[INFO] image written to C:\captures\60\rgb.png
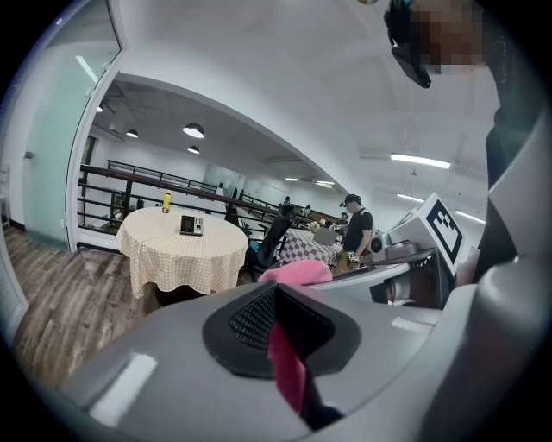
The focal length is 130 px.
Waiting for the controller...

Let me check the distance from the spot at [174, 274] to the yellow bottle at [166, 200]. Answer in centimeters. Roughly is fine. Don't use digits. Sixty-seven centimetres
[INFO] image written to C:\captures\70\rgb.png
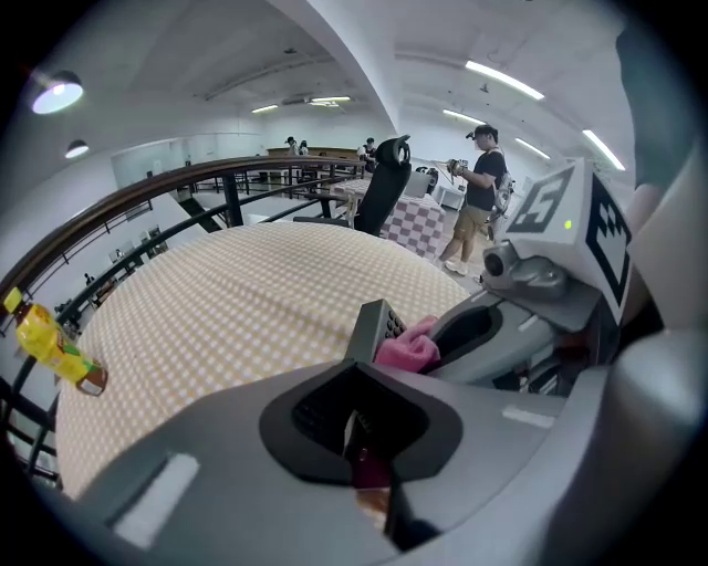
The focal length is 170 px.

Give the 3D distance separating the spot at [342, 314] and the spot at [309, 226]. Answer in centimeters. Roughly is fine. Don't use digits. Thirty-seven centimetres
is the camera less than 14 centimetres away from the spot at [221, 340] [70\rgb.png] No
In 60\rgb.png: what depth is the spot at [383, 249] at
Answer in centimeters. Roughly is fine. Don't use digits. Thirteen centimetres
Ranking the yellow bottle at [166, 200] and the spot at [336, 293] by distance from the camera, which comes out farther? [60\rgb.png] The yellow bottle at [166, 200]
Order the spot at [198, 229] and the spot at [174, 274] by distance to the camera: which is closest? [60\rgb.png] The spot at [174, 274]
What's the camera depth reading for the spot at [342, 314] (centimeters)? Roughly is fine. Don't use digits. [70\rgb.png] Twenty-eight centimetres
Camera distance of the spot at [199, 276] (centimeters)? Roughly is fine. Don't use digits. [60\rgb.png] Fifty-nine centimetres
